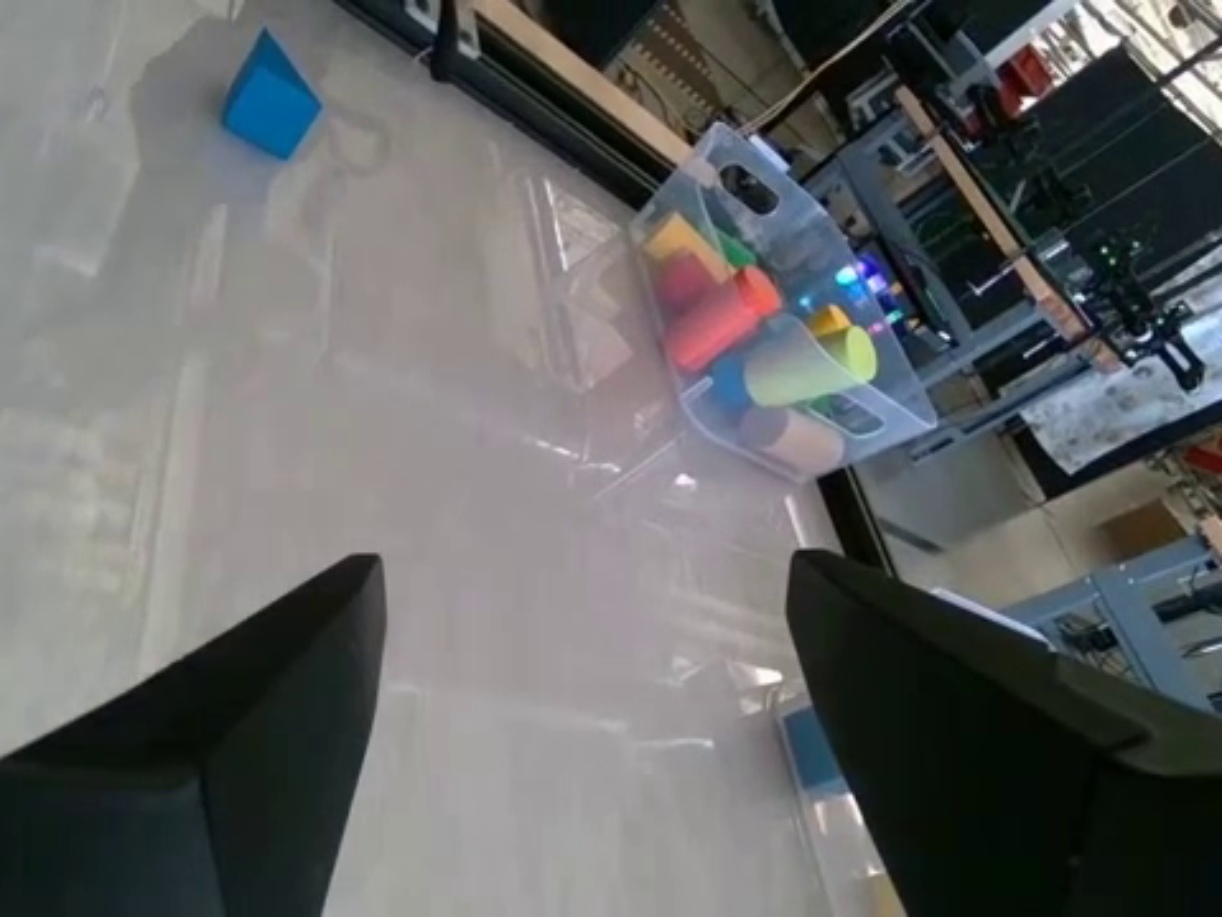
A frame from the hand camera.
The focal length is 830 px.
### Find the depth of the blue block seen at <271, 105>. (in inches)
approximately 12.4 in

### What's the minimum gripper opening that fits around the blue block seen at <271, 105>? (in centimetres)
approximately 3.2 cm

